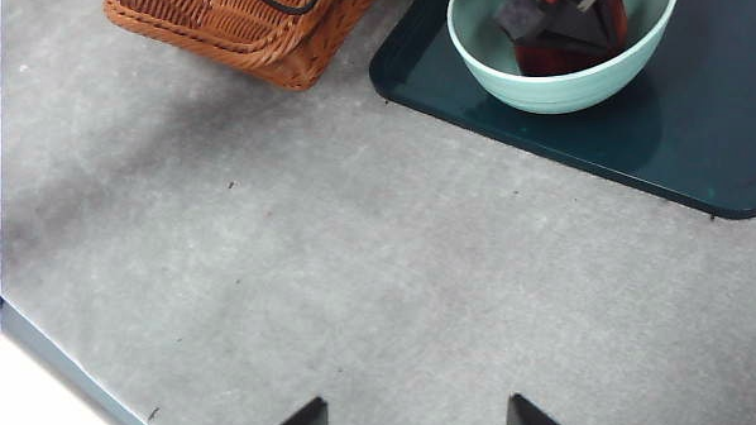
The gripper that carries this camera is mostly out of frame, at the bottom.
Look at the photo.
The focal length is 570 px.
[request] fingertips to the bowl seen at (556, 96), forward component along the tool axis only in cm? Just the number.
[reply] 20.9
[request] To aim straight at the bowl seen at (556, 96), how far up or down in the gripper's frame should the gripper travel in cm? Just the number. Positive means up.
[reply] +5.2
[request] lateral offset of the bowl seen at (556, 96) from the gripper fingers in cm? Just the number. Positive means left.
[reply] -7.4
